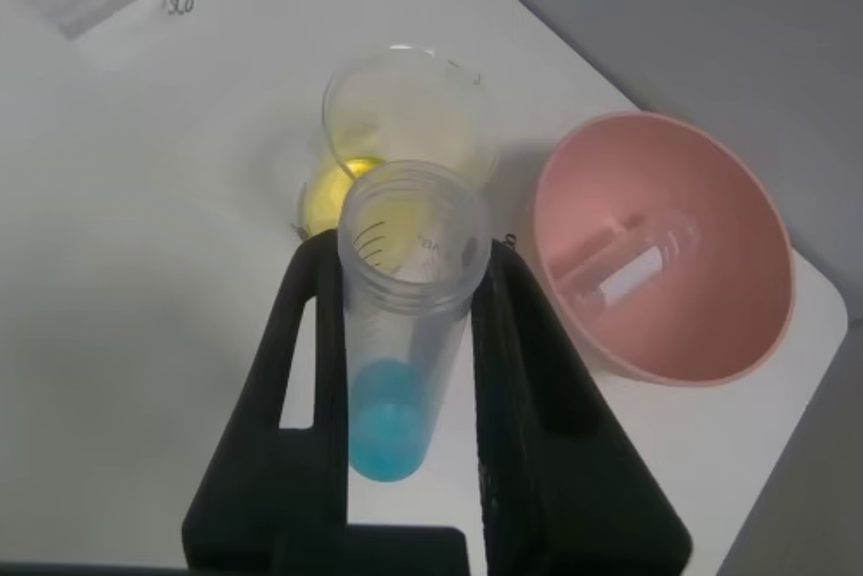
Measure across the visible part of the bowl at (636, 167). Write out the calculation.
Real span ≈ 15.1 cm
Edge pixels: (588, 123), (734, 379)
Apparent span = √((734 - 588)² + (379 - 123)²) = 295 px
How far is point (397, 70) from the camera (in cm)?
26.1
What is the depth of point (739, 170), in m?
0.31
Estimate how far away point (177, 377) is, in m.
0.29
